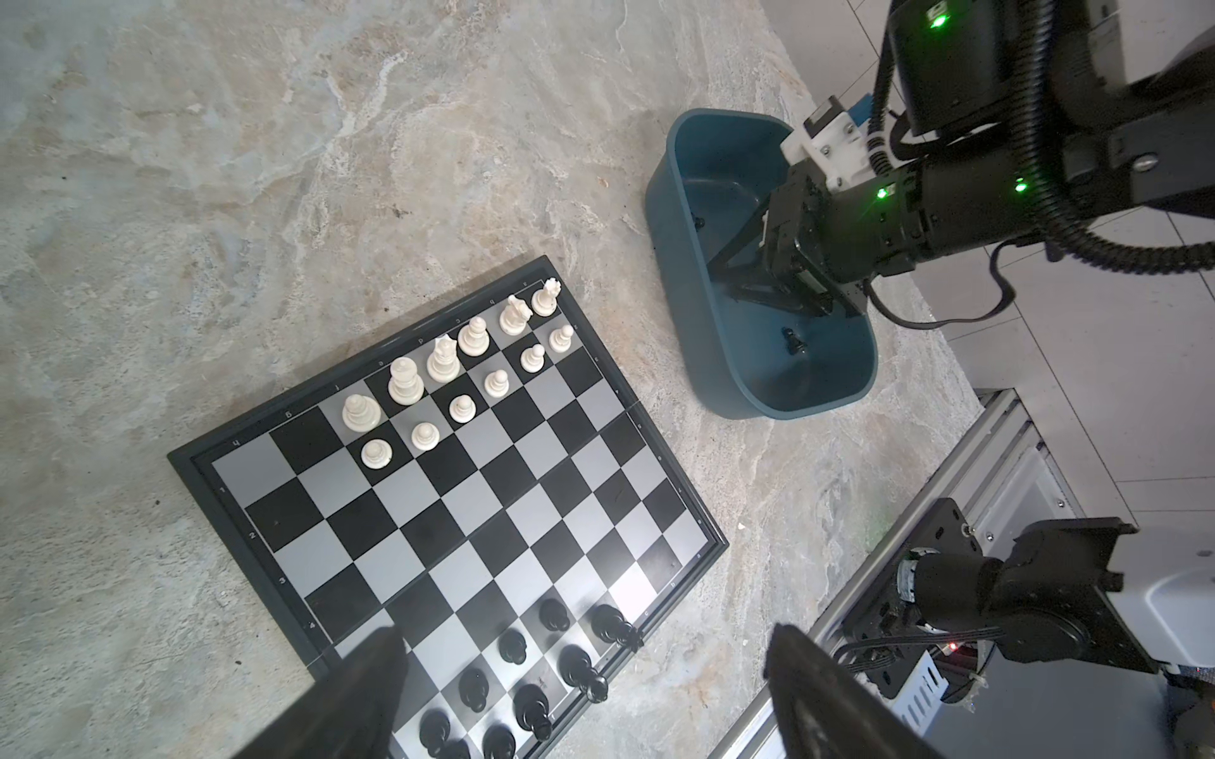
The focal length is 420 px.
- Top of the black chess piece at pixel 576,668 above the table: 0.060 meters
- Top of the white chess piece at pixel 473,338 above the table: 0.029 meters
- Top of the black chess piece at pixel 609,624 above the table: 0.025 meters
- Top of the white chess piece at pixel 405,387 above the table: 0.030 meters
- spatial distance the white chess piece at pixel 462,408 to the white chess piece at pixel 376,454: 0.055 meters
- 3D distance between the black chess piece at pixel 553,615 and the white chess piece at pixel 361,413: 0.163 meters
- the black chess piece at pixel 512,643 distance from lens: 0.256 meters
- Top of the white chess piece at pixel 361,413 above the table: 0.028 meters
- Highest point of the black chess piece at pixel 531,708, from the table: 0.037 meters
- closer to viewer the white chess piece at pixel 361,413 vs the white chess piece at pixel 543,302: the white chess piece at pixel 361,413
